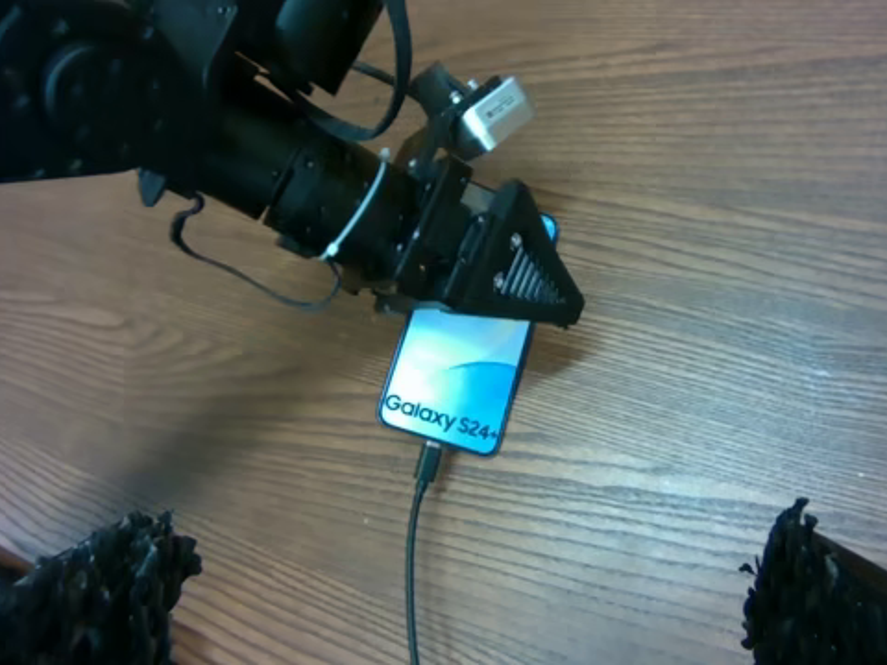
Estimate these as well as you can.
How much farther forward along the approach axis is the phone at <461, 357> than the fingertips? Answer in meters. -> 0.244
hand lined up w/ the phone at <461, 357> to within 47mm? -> No
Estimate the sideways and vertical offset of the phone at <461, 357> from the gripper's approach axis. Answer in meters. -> left 0.009 and down 0.091
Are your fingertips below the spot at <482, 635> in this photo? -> No
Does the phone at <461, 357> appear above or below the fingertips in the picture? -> Above
